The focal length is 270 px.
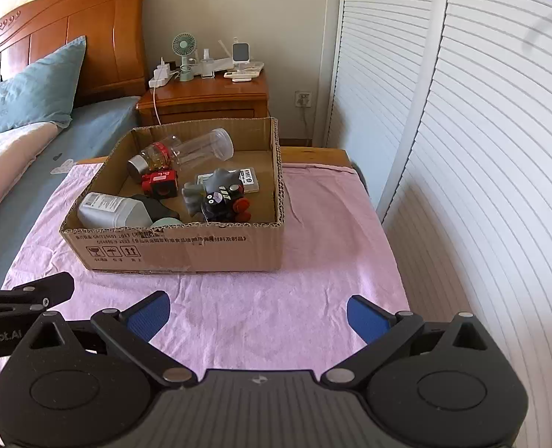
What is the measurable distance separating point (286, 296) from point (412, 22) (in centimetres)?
66.3

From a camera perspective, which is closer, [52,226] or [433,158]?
[52,226]

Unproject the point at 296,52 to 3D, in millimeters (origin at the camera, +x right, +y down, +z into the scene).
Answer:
(104, -791, 1094)

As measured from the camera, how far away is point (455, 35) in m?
0.320

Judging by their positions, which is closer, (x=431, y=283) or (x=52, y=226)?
(x=52, y=226)

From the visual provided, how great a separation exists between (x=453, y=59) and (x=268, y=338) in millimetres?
529

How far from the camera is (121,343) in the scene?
0.063m

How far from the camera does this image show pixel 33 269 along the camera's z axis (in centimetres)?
28.1

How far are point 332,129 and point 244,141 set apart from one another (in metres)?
0.937

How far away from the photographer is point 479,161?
1.126 ft

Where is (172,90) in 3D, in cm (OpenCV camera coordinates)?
(-37.6, -50.2, 89.3)

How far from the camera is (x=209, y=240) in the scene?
25.7 cm

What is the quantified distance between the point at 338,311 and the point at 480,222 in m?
0.288

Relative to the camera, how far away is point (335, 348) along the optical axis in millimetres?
245

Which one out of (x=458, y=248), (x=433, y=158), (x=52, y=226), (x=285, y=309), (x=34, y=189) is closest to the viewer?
(x=285, y=309)

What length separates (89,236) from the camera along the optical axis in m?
0.242

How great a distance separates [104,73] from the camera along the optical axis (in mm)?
859

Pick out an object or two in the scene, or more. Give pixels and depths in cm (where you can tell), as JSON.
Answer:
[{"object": "grey toy", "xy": [213, 186], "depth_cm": 31.2}, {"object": "clear jar", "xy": [204, 149]}, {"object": "black toy car", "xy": [224, 203], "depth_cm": 28.2}, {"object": "pink cloth", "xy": [324, 244], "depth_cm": 33.6}, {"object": "cardboard box", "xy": [231, 249], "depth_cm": 26.9}, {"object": "red toy", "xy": [159, 184], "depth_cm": 34.2}]
